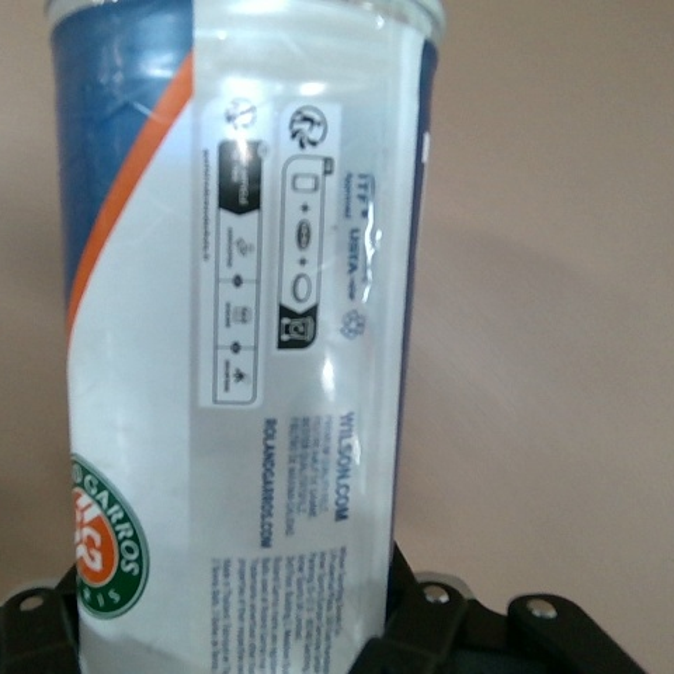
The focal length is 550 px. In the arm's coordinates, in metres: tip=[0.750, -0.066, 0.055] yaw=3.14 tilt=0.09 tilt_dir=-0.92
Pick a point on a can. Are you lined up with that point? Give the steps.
Can: pixel (243, 139)
Going straight down, the gripper lands at: (262, 479)
Gap right in the picture ≈ 0.010 m (measured in the arm's xy plane; from this camera angle, the point appears left of the landing spot)
Gap up in the picture ≈ 0.092 m
Picture right, in the arm's axes = (cos(yaw), sin(yaw)) = (cos(3.14), sin(3.14)) = (-1.000, 0.002)
Picture up, in the arm's axes = (-sin(yaw), cos(yaw)) = (-0.002, -1.000)
Move = gap right × picture right + gap up × picture up = 0.010 × (-1.000, 0.002) + 0.092 × (-0.002, -1.000) = (-0.010, -0.092) m
Target = tip + move = (0.750, -0.066) + (-0.010, -0.092) = (0.740, -0.158) m
Distance to move = √((-0.010)² + (-0.092)²) = 0.093 m
Lined up (within 0.02 m)? 0.093 ≥ 0.02, so no
